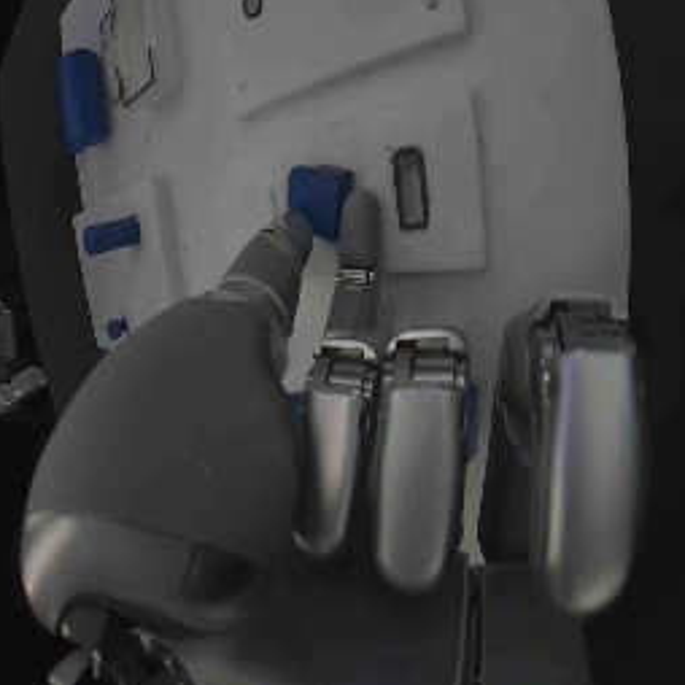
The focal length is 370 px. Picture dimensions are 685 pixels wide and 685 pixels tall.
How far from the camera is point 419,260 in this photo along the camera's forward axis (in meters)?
0.13

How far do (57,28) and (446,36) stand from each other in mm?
390

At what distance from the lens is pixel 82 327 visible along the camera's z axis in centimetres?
34.7

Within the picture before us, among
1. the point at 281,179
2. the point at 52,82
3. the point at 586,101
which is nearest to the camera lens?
the point at 586,101

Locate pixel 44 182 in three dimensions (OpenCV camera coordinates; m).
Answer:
(-0.353, -0.150, 0.326)

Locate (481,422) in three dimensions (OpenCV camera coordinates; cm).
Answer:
(5.7, 2.6, 14.7)

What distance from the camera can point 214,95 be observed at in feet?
0.55

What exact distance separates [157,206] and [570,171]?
0.693 ft

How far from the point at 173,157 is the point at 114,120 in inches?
3.20

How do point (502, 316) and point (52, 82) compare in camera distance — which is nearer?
point (502, 316)

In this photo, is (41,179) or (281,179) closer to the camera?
(281,179)

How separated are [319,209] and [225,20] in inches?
3.76

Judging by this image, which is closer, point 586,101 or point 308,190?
point 586,101

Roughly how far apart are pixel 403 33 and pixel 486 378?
10.7 centimetres

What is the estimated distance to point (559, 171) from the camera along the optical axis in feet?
0.35

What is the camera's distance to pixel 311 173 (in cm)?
13.2

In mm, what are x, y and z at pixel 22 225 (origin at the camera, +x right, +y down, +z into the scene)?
(-486, -137, 410)

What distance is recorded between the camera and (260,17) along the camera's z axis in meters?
0.13

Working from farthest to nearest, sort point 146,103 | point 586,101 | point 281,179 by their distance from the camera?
point 146,103
point 281,179
point 586,101

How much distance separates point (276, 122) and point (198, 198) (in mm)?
67

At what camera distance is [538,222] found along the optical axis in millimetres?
117

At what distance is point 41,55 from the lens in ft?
0.89

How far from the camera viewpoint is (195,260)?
20.7 centimetres
